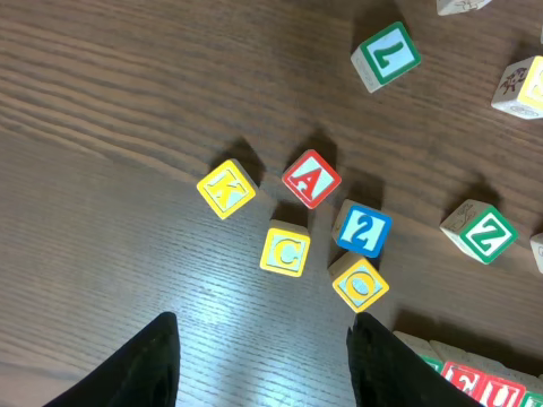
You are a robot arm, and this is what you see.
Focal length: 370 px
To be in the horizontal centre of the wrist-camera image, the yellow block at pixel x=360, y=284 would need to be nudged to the left.
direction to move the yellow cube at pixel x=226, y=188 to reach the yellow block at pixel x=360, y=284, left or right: right
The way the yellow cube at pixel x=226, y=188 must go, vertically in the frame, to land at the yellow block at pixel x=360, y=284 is down.
